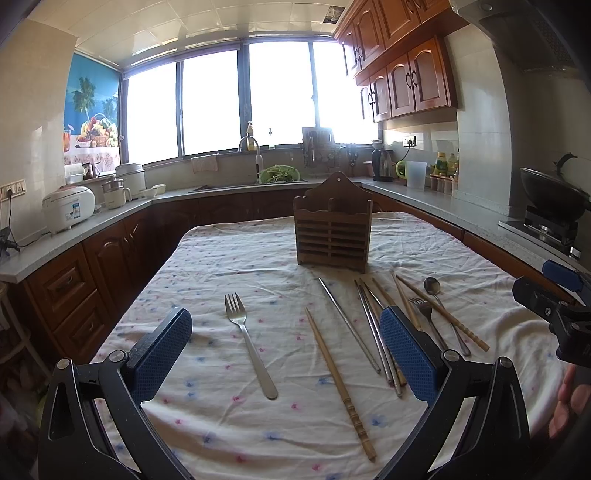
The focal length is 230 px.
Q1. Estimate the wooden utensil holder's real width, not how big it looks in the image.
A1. About 14.6 cm.

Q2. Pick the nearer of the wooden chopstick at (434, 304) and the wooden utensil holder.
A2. Looks like the wooden chopstick.

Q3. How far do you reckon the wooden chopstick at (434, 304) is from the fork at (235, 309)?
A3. Looks like 31.4 cm.

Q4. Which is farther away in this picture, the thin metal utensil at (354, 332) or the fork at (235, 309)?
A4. I'd go with the fork.

